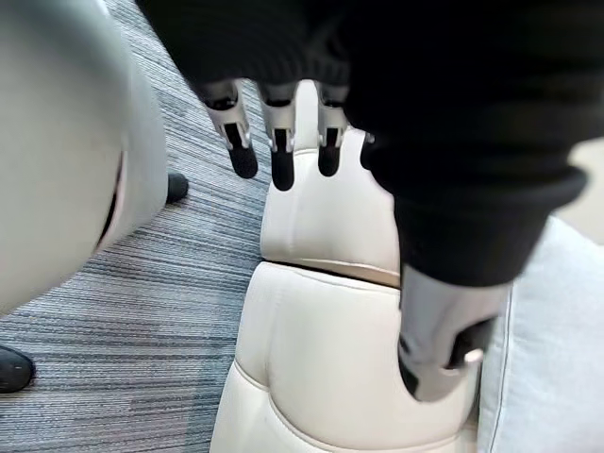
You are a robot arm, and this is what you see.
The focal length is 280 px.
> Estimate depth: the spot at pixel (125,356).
0.508 m
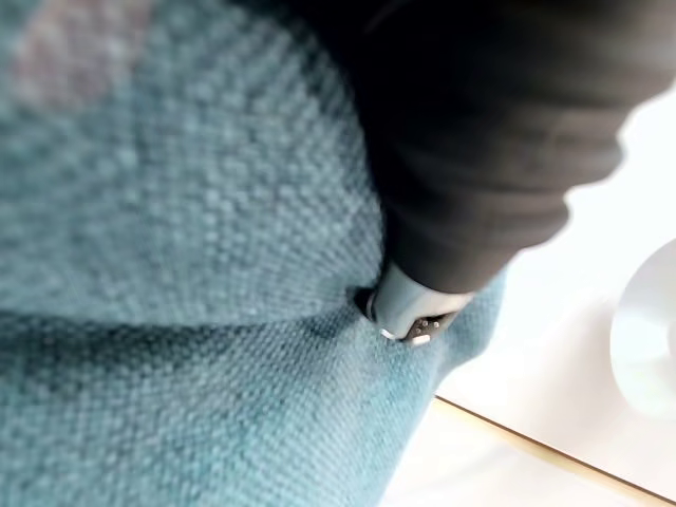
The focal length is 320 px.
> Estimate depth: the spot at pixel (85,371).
0.061 m
